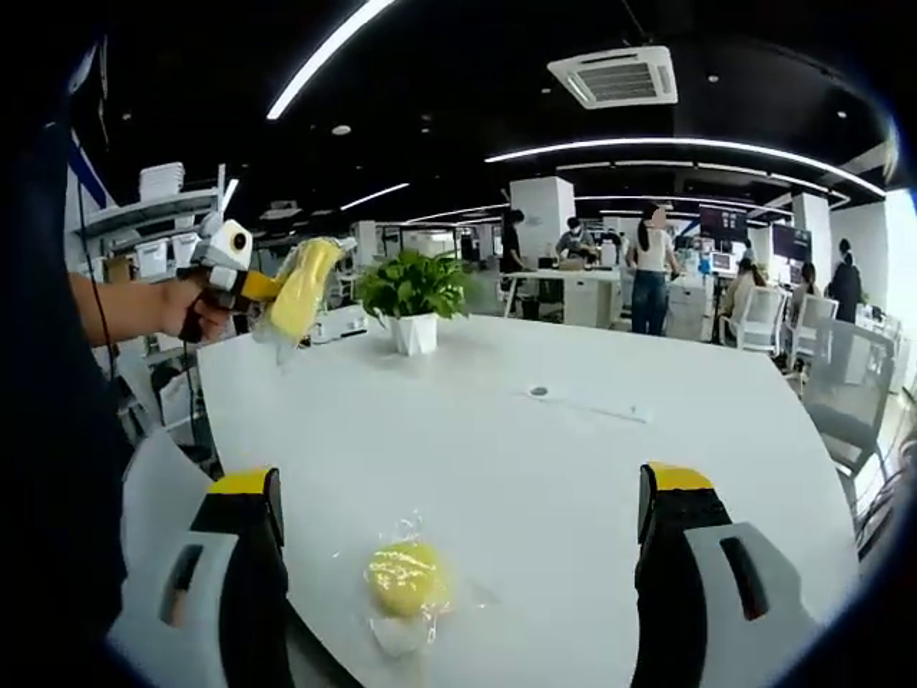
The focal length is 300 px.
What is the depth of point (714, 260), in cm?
222.7
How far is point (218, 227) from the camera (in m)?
0.261
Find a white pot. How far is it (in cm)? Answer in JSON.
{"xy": [416, 333], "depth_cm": 91.6}
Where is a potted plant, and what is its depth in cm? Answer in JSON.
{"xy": [411, 290], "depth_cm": 82.7}
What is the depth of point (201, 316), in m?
0.268
